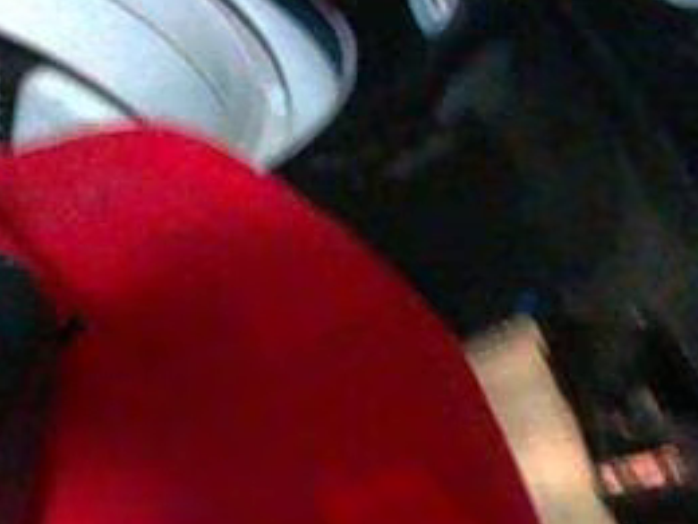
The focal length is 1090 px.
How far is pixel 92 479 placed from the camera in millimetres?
95

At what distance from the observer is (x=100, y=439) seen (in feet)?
0.319

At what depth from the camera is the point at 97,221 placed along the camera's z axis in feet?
0.374

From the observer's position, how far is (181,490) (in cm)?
9.7

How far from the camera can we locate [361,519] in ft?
0.328

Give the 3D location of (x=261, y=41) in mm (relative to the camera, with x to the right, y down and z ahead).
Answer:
(-39, -98, 482)

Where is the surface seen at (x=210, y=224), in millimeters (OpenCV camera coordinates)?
(-15, -4, 117)

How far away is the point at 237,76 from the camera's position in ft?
1.625

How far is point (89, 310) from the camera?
10.5 cm

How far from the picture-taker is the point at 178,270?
112 mm

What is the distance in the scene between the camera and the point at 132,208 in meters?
0.116

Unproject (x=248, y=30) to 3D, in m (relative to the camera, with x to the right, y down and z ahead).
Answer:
(-0.045, -0.103, 0.479)
